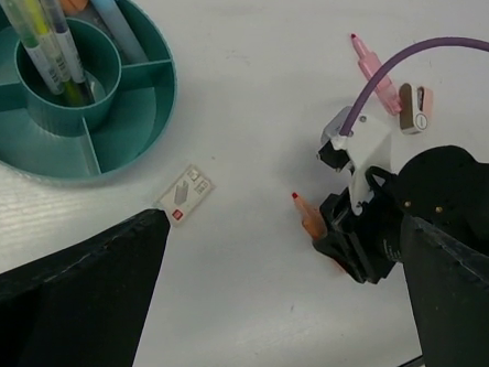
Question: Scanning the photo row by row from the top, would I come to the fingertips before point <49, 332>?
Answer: Yes

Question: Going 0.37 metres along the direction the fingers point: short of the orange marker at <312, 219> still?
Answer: No

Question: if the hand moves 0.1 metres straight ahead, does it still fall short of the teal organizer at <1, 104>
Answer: Yes

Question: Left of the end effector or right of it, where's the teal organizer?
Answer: Left

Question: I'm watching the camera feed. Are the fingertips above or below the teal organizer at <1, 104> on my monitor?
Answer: Below

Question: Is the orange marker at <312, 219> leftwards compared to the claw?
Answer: No

